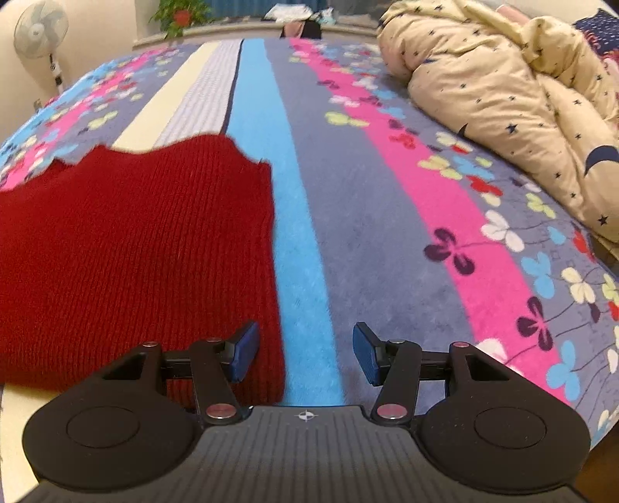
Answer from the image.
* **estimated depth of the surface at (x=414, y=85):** 57.2 centimetres
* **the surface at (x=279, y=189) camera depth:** 31.6 centimetres
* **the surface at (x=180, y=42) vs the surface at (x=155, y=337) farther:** the surface at (x=180, y=42)
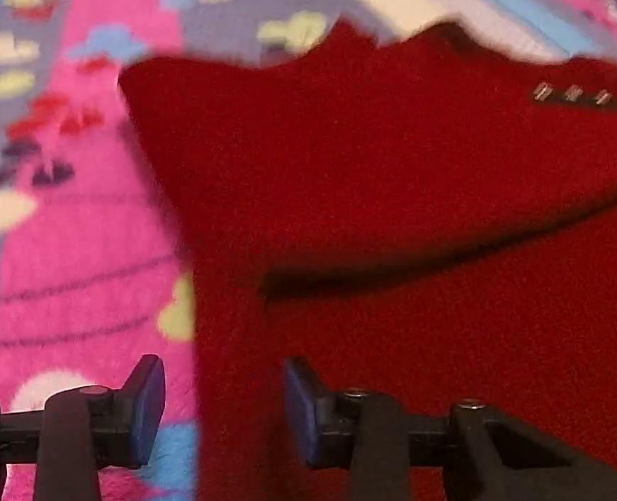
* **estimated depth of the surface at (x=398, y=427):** 9.1 centimetres
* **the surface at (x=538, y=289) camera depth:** 24.4 centimetres
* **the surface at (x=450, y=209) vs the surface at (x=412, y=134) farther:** the surface at (x=412, y=134)
